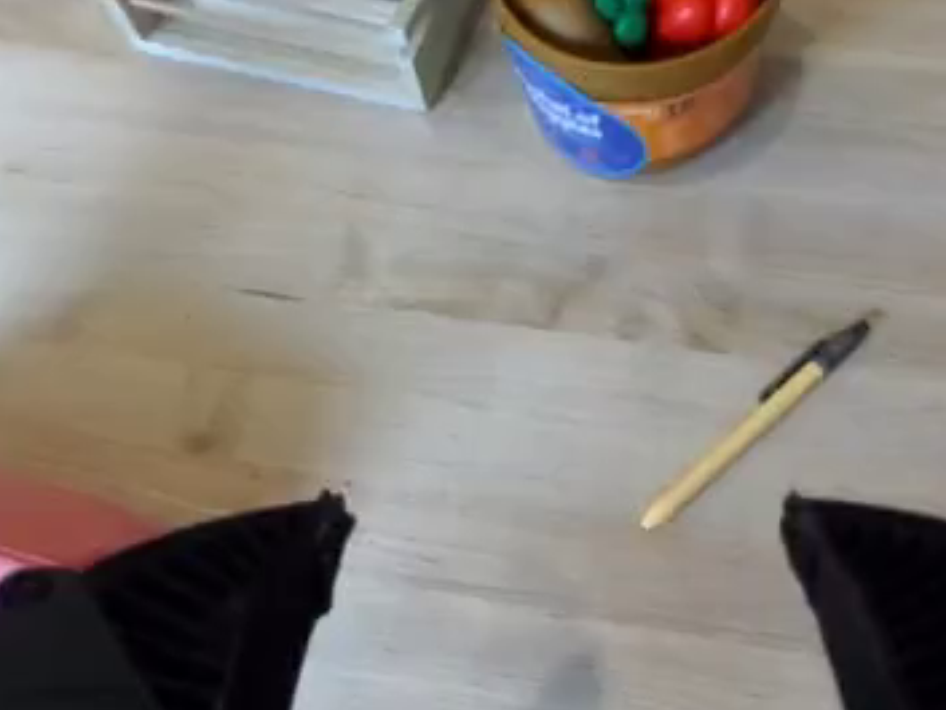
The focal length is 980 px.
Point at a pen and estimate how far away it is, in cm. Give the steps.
Position in the image: (754, 424)
Edge pixels: (648, 529), (866, 315)
Apparent size = √((866 − 648)² + (529 − 315)²) = 305 px
Physical size ≈ 14.8 cm
Distance = focal length × physical size ÷ apparent size = 980 × 14.8 ÷ 305 = 47.6 cm
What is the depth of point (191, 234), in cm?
52.6
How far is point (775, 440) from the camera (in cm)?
45.7
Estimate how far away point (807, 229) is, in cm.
49.5
